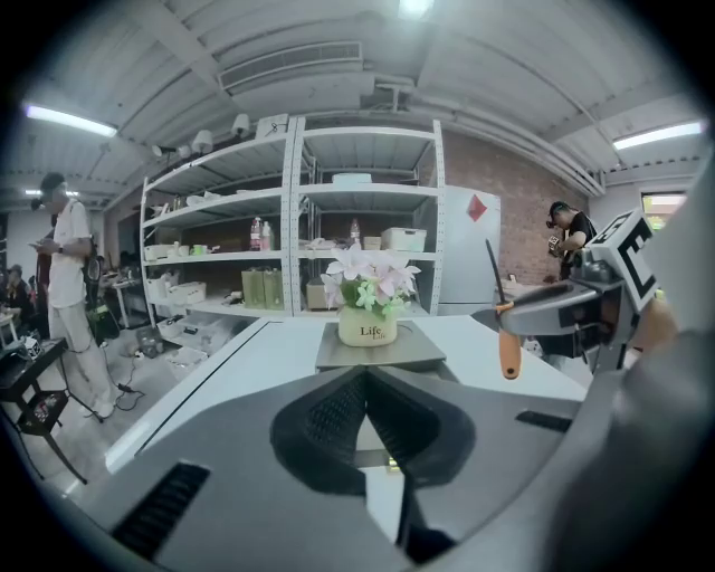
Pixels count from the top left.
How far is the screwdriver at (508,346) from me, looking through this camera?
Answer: 5.7 inches.
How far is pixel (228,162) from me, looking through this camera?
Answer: 41.2 inches.
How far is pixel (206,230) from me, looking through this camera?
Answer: 62.7 inches.
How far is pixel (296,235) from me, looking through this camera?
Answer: 40.5 inches.
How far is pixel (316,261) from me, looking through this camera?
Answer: 63.9 inches.
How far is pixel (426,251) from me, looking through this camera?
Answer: 47.8 inches.
